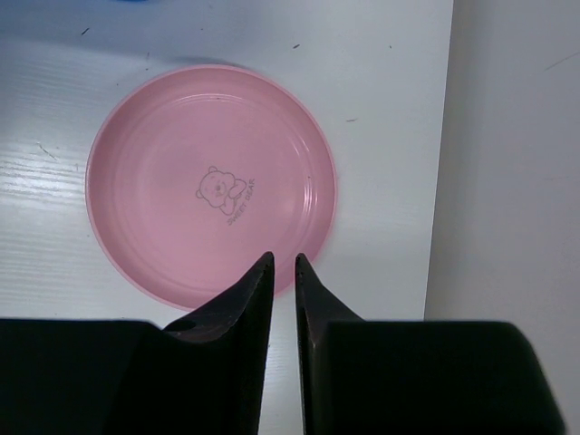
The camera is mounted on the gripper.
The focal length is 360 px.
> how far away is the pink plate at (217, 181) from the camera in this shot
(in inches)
The range from the camera to the pink plate at (217, 181) is 12.0 inches.
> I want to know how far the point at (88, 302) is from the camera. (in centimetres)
The point at (88, 302) lies at roughly 27.7 centimetres from the camera.
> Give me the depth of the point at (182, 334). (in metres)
The point at (182, 334) appears at a camera distance of 0.069 metres.
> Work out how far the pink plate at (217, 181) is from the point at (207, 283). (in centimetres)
Measured point to point, the pink plate at (217, 181) and the point at (207, 283) are 8.7 centimetres apart.
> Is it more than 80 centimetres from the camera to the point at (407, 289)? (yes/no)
No
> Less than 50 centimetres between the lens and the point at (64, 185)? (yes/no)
Yes
